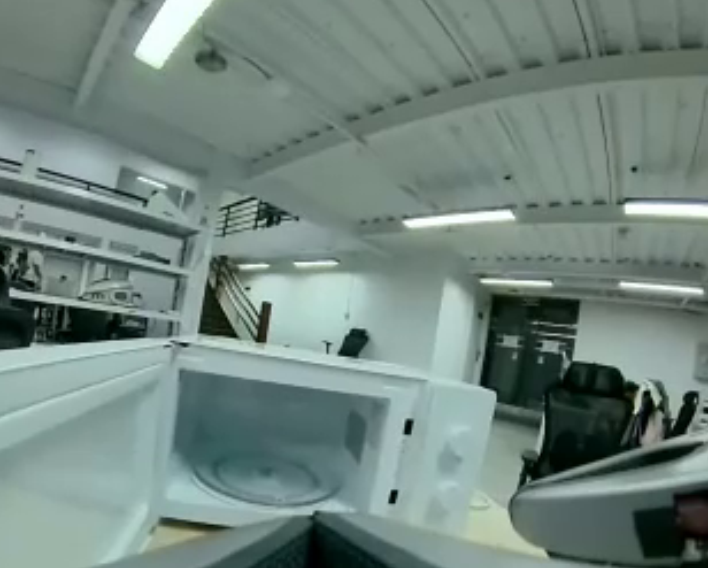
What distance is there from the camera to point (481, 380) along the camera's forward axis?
5.434 m

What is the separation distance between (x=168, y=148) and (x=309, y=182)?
163.4 cm

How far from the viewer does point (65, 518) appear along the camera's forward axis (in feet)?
0.501

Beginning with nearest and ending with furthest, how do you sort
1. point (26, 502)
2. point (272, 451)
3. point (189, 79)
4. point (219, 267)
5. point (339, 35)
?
point (26, 502)
point (272, 451)
point (339, 35)
point (189, 79)
point (219, 267)

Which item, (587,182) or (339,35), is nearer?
(339,35)

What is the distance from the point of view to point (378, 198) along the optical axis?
14.505 ft

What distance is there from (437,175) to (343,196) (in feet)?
4.240

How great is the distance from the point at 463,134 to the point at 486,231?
6.818ft

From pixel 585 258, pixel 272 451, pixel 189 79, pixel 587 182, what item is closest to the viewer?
pixel 272 451

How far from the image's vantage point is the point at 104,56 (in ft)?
6.141

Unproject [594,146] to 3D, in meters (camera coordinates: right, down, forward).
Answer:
(1.981, -1.185, 2.623)

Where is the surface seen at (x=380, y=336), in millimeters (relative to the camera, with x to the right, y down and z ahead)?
(421, 818, 5407)

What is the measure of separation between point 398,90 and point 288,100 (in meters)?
0.864

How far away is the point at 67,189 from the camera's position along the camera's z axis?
209.4 centimetres

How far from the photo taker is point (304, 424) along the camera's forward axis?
66.8cm

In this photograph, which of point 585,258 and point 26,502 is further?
point 585,258

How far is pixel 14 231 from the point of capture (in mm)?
1872

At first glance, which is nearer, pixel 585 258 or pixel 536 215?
pixel 536 215

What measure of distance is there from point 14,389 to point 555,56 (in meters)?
2.698

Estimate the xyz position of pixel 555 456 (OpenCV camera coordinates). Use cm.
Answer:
(117.4, 93.2, 171.6)

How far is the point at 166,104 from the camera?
273.7 centimetres

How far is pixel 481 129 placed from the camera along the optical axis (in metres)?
2.796

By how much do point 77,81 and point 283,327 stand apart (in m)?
4.517
